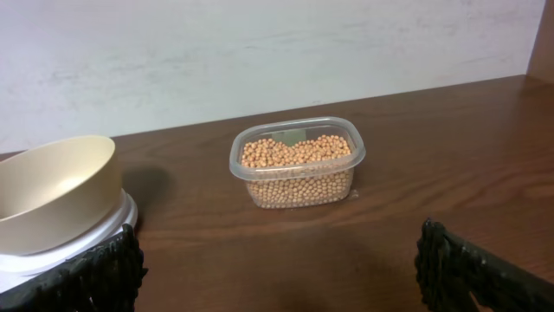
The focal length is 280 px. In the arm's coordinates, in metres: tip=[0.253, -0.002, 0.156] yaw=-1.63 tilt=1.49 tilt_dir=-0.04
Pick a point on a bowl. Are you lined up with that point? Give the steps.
Bowl: at (61, 178)
Spot straight below the gripper: below the picture
Error right in the picture: about -0.310 m
Error up in the picture: about 0.245 m
Picture right, in the arm's axes = (cos(yaw), sin(yaw)) = (cos(-1.63), sin(-1.63)) = (-0.059, -0.998)
Picture up, in the arm's axes = (-sin(yaw), cos(yaw)) = (0.998, -0.059)
Move = error right * picture right + error up * picture up = -0.310 * (-0.059, -0.998) + 0.245 * (0.998, -0.059) = (0.263, 0.295) m
New position = tip + move = (0.253, -0.002) + (0.263, 0.295) = (0.516, 0.293) m
Distance to move = sqrt(0.263^2 + 0.295^2) = 0.395 m
Lined up (within 0.02 m)? 0.395 >= 0.02, so no
